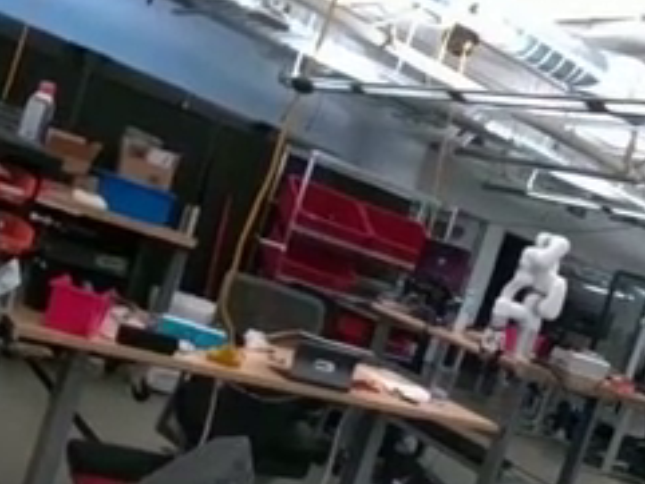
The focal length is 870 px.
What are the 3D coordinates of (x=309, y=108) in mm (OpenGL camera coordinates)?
(-62, 786, -5298)

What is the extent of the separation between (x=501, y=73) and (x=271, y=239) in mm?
1771

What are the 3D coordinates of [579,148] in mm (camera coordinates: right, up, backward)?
(1639, 593, -5443)

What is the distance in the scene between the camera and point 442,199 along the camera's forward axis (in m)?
5.363

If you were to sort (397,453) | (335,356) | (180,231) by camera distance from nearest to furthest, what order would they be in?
(335,356) < (397,453) < (180,231)

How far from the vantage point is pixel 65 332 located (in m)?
2.349

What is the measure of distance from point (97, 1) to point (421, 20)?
1.832 meters

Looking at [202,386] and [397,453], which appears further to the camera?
[397,453]

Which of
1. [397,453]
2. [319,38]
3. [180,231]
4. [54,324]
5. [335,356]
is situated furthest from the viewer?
[319,38]

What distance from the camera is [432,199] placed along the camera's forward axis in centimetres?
535.6

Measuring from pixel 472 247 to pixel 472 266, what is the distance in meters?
0.215

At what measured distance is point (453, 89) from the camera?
17.438 ft

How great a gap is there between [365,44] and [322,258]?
4.373 ft

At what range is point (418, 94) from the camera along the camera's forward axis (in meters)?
5.303

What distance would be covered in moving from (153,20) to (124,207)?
120.7 centimetres

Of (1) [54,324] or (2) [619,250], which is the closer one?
(1) [54,324]

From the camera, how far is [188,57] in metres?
5.146

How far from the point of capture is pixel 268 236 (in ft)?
16.510

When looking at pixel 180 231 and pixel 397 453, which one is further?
pixel 180 231

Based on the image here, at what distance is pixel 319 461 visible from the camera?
10.828 feet

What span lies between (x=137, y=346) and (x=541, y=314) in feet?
6.435

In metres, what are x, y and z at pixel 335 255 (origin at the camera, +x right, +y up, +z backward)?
(0.092, -0.085, -5.124)

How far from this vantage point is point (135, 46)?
507.3cm
